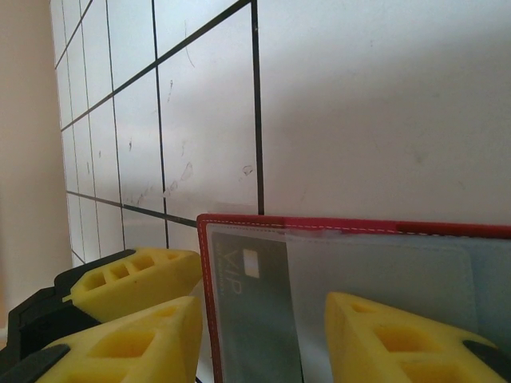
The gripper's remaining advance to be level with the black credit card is 2.0cm.
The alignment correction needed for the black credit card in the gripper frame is 0.0cm left and 4.4cm down.
